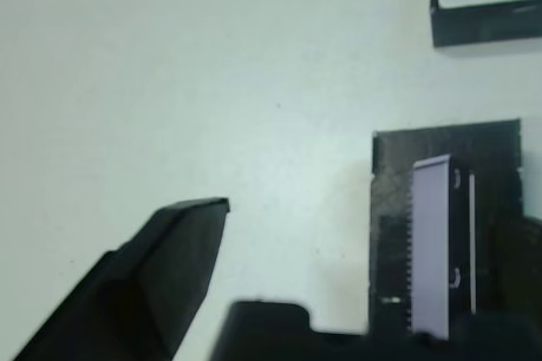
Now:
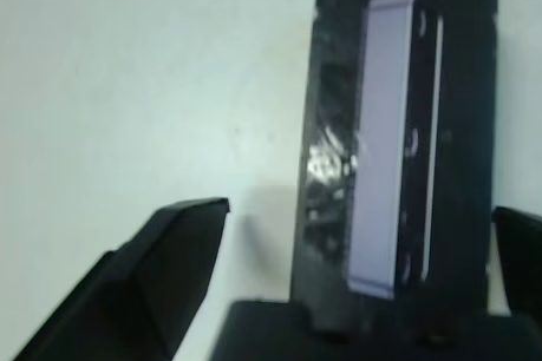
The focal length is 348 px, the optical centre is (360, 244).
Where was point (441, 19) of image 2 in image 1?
[472, 174]
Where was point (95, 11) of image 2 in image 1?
[205, 161]
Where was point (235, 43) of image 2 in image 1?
[311, 179]
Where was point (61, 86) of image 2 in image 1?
hidden
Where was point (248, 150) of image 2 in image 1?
[326, 265]
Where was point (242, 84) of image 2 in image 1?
[318, 212]
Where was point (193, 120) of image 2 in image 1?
[283, 243]
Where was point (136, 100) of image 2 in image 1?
[241, 230]
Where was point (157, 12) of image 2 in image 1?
[251, 159]
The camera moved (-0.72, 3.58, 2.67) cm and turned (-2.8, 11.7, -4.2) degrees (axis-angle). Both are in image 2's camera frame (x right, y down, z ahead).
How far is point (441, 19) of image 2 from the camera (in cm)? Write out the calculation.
In image 1: (472, 174)
Lens distortion: small
With the camera's turn undone = (472, 174) rotated by (2.8, -11.7, 4.2) degrees = (403, 165)
Shift in y = 165 − 19 = 146 px
Pixels from centre = 165 − 244 = -79 px
Depth = (focal length × move down − pixels from centre × move ahead) ÷ shift = (348 × 3.58 − (-79) × 2.67) ÷ 146 = (1245.84 − (-210.93)) ÷ 146 = 1456.77 ÷ 146 = 10.0 cm
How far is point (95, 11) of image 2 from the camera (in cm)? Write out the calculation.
In image 1: (205, 161)
Lens distortion: too large to triangulate
Depth by eye ≈ 14.2 cm
